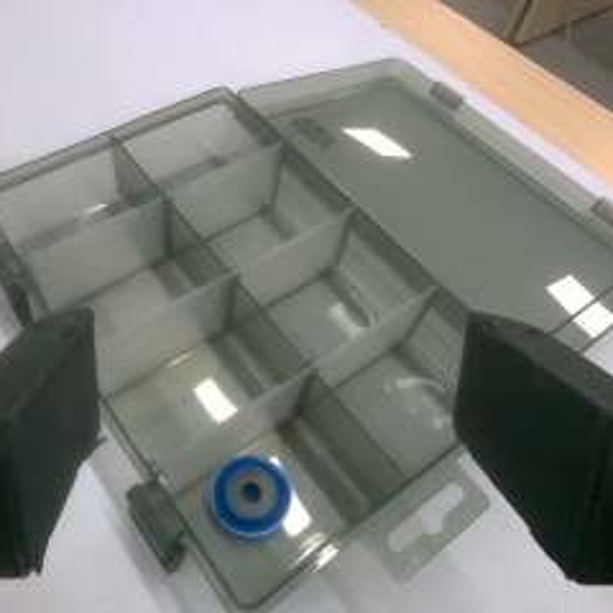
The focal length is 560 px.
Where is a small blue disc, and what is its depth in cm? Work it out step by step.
Position in the image: (251, 486)
Edge pixels: (223, 468), (279, 524)
Apparent size = sqrt((279 - 223)**2 + (524 - 468)**2) = 79 px
True size ~ 2.8 cm
Distance = focal length * true size / apparent size = 560 * 2.8 / 79 = 19.8 cm
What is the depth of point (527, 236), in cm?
28.3
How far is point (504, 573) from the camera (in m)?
0.198
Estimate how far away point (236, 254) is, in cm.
26.7
